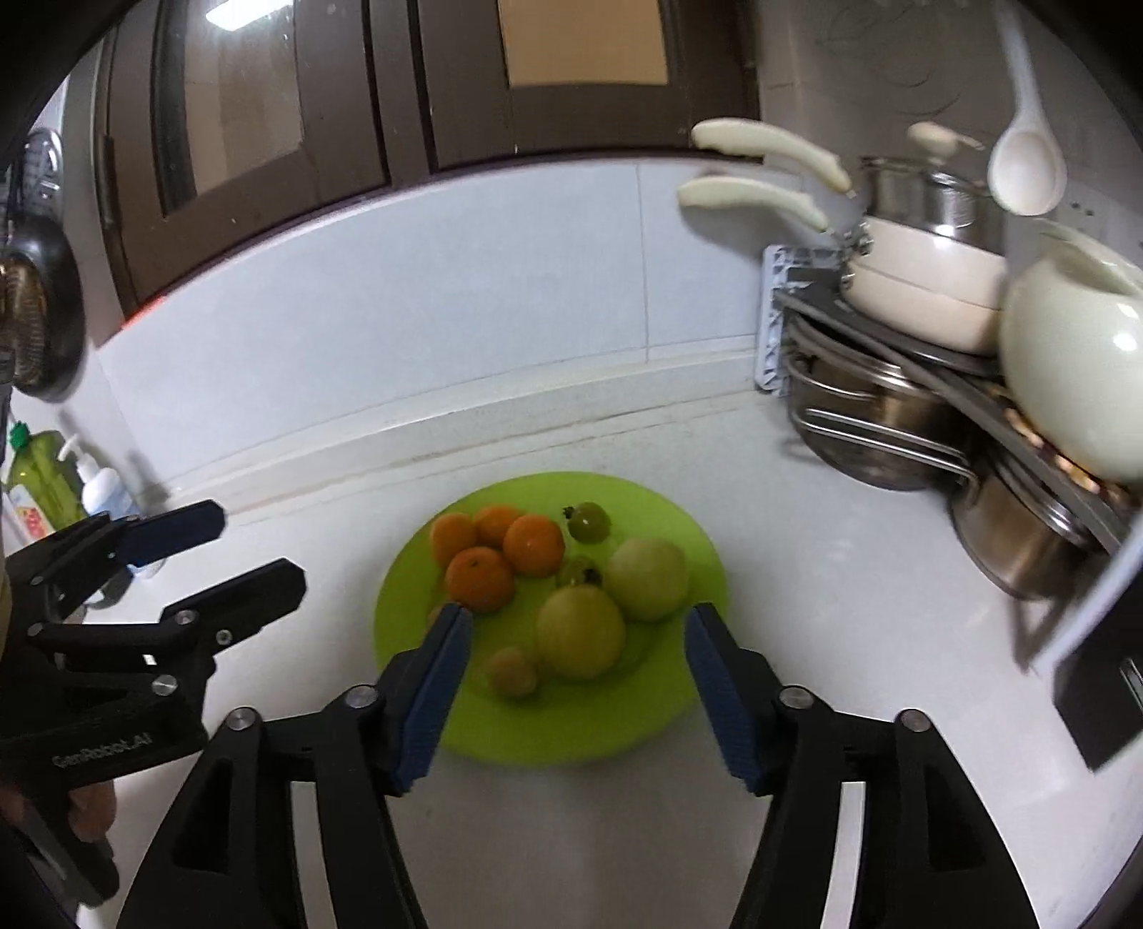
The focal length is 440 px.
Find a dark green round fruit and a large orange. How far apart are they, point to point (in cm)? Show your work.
Dark green round fruit: pixel (589, 524), depth ≈ 29.8 cm
Large orange: pixel (533, 540), depth ≈ 27.2 cm
Gap across the image ≈ 3.6 cm
Depth gap = 29.8 - 27.2 = 2.6 cm
Straight-line distance = sqrt(gap across the image^2 + depth gap^2) = sqrt(3.6^2 + 2.6^2) = 4.4 cm
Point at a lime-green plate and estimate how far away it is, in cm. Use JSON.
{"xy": [561, 724], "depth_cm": 20.1}
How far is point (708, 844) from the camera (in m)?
0.153
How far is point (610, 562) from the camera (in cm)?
24.9
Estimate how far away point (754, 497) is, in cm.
33.5
